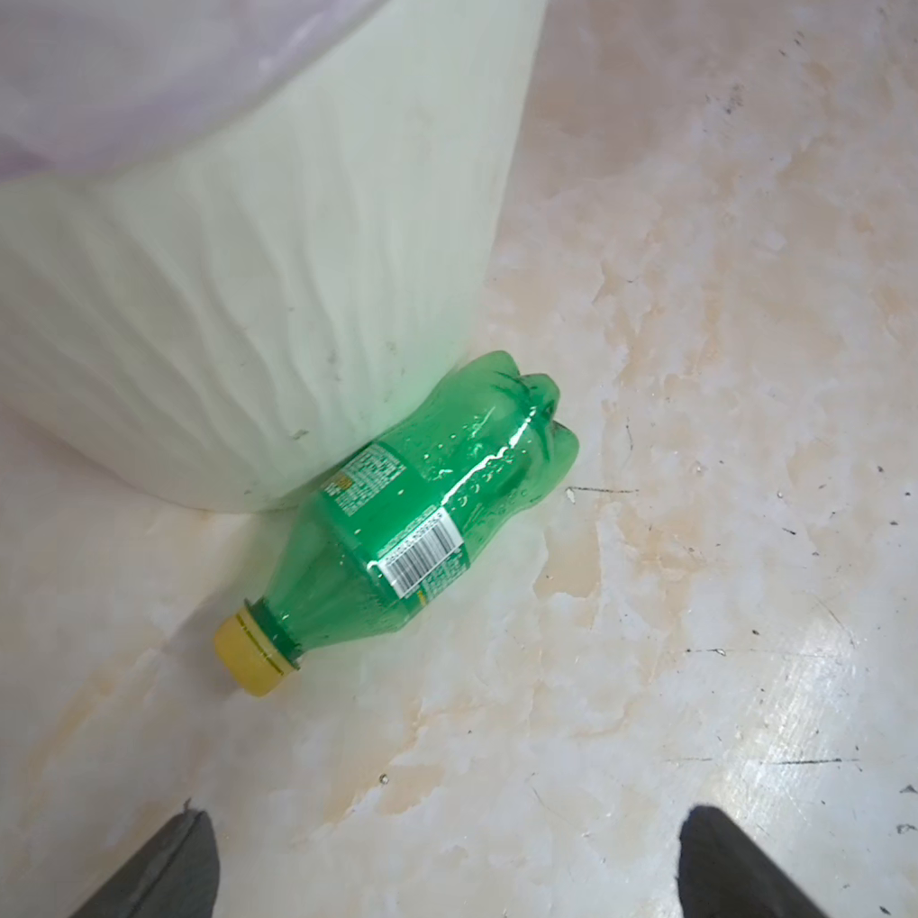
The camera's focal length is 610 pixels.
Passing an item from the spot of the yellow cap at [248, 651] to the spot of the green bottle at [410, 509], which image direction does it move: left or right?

right

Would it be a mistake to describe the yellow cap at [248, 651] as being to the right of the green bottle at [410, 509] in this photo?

yes

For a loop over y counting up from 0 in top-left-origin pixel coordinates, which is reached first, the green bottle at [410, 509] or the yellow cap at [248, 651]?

the green bottle

